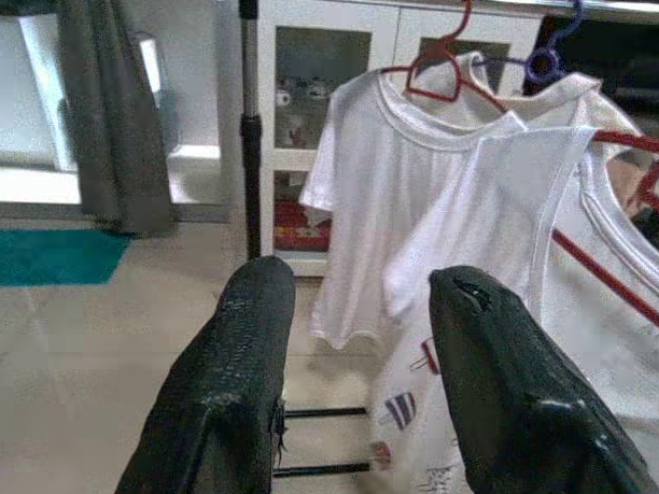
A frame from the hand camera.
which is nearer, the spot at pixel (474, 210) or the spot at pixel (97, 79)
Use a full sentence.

Comparing how far the spot at pixel (474, 210) and the spot at pixel (97, 79) are from the camera, the nearer is the spot at pixel (474, 210).

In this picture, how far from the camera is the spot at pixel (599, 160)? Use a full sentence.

By my estimate, the spot at pixel (599, 160) is 40.5 centimeters from the camera.

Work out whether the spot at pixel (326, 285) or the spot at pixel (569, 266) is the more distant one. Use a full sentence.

Looking at the spot at pixel (326, 285) and the spot at pixel (569, 266), the one further back is the spot at pixel (326, 285).

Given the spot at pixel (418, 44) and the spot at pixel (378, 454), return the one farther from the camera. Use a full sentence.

Between the spot at pixel (378, 454) and the spot at pixel (418, 44), the one that lies farther from the camera is the spot at pixel (418, 44).

